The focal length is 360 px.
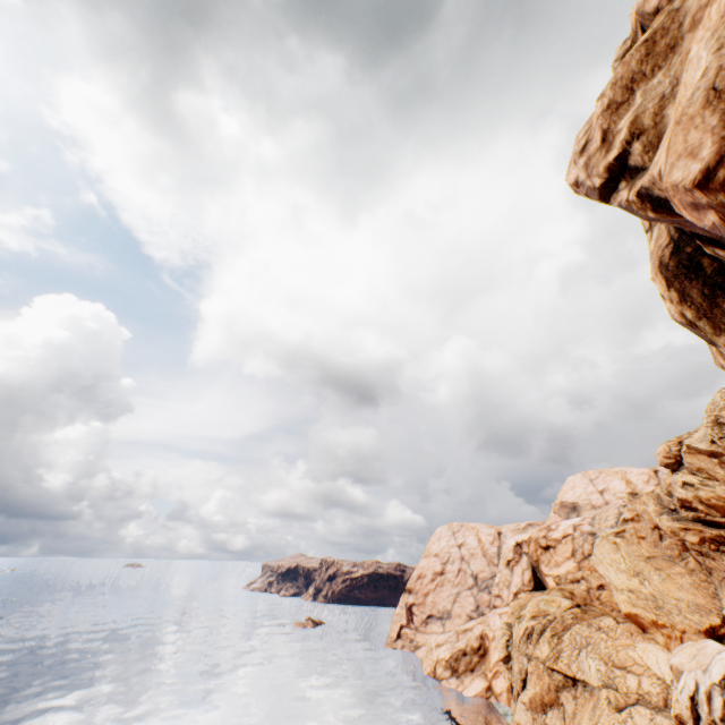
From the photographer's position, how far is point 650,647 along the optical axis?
136ft

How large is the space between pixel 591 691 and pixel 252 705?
44.8 meters

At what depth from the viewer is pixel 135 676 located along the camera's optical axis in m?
61.0

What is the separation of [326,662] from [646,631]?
187 feet

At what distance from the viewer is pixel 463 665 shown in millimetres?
62844

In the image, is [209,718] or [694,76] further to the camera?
[209,718]

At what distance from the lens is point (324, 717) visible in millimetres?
48969

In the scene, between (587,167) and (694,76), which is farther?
(587,167)

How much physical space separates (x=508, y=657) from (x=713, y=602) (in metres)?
28.3

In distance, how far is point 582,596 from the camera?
177 ft

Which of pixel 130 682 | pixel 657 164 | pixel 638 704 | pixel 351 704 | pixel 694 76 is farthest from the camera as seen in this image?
pixel 130 682

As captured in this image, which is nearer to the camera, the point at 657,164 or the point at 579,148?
the point at 657,164

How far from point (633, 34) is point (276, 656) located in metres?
97.8

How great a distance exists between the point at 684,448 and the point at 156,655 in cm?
9562

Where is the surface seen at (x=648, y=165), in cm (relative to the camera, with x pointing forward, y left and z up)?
(647, -511, 351)

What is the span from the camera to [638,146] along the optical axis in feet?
21.5

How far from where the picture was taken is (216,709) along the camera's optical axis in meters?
50.2

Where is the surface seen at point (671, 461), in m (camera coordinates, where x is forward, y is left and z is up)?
(37.94, -32.31, -10.37)

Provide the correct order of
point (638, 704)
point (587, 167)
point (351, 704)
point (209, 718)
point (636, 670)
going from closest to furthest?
point (587, 167) < point (638, 704) < point (636, 670) < point (209, 718) < point (351, 704)

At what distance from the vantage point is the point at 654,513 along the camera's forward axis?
4109 cm

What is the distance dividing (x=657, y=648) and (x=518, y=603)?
20654mm

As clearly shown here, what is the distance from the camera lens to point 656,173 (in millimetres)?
5191

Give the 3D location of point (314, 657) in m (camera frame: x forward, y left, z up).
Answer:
(74.50, 9.89, -60.65)
